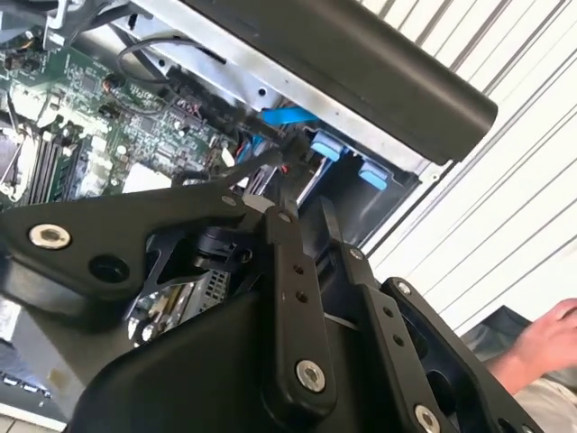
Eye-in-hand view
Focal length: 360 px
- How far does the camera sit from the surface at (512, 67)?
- It's roughly 30.4 cm from the lens.
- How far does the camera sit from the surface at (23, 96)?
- It's roughly 32.9 cm from the lens.
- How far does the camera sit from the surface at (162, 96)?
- It's roughly 32.6 cm from the lens.
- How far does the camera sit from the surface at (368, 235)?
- It's roughly 22.0 cm from the lens.
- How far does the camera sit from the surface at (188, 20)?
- It's roughly 15.4 cm from the lens.
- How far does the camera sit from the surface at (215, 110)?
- It's roughly 32.8 cm from the lens.
